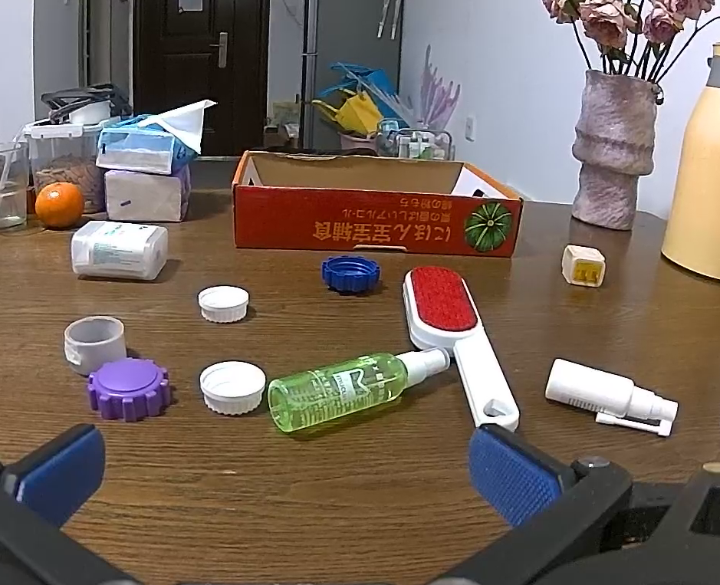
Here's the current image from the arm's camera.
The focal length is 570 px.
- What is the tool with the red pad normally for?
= Removing lint from fabric
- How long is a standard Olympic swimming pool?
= 50 metres
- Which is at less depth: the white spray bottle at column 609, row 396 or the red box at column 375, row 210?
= white spray bottle
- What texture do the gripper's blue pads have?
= A fine raised grid
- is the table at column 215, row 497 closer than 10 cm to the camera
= no
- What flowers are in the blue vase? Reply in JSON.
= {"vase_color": "pinkish grey, not blue", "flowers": "pink, rose-like"}
